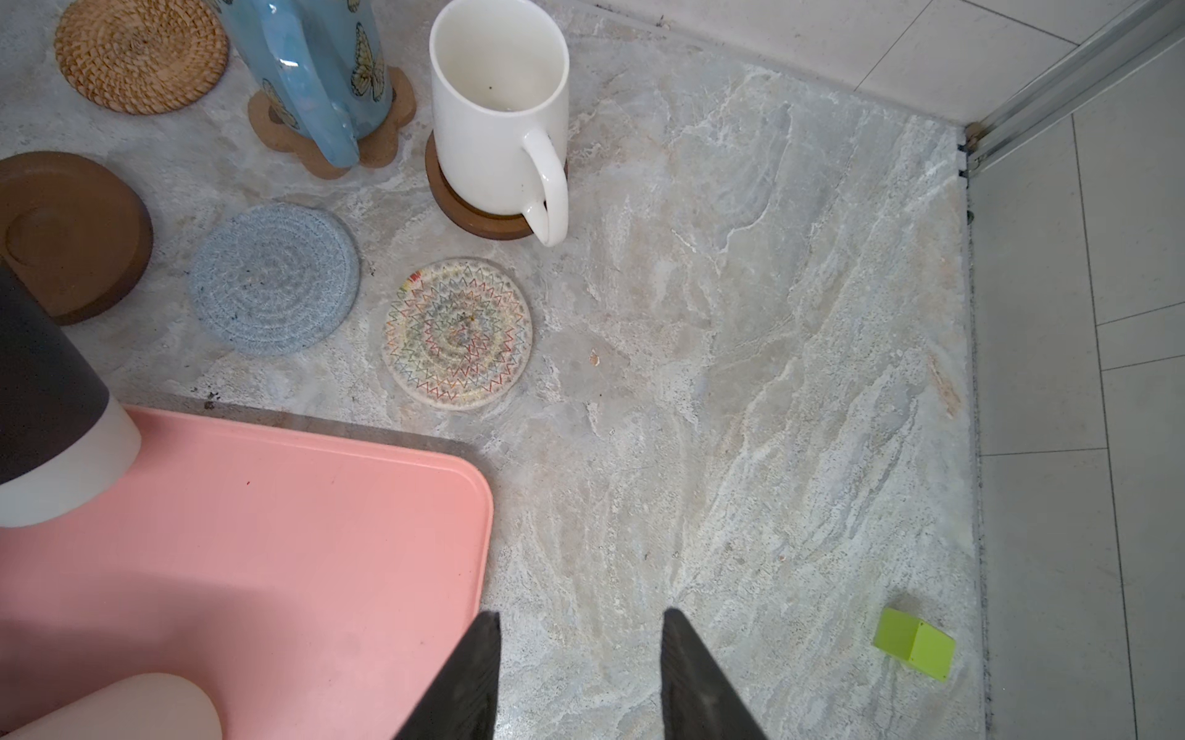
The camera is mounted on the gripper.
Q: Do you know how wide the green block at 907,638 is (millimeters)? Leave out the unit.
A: 30
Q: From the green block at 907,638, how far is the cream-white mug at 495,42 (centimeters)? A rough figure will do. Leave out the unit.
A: 47
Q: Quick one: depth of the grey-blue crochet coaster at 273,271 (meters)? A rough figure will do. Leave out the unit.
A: 0.29
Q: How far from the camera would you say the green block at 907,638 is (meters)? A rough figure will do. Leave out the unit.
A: 0.29
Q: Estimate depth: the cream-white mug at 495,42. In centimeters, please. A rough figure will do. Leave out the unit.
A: 27
